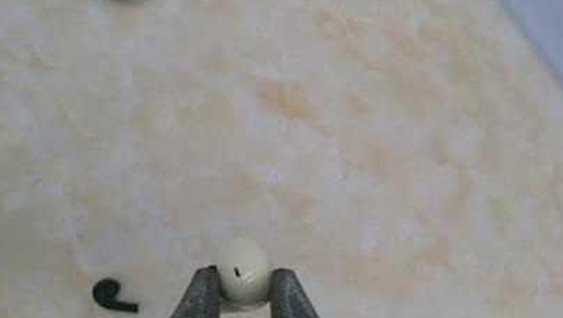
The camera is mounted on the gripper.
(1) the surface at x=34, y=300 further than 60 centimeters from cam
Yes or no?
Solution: no
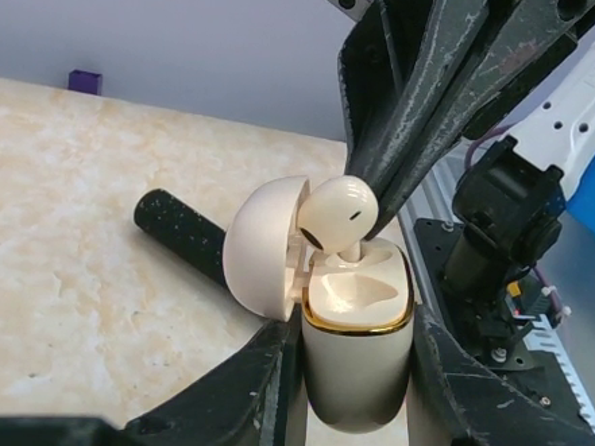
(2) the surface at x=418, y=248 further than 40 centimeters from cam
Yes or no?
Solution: yes
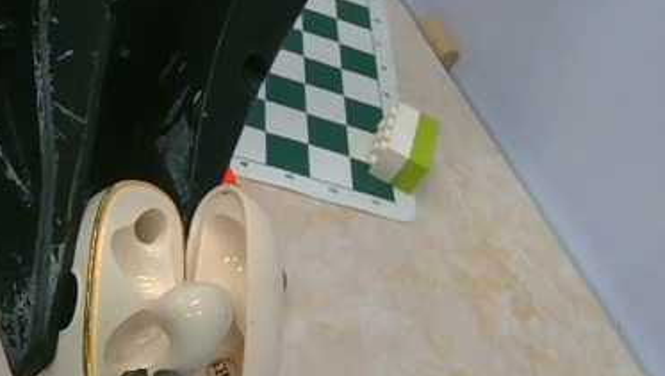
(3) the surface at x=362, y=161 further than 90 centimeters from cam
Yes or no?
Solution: no
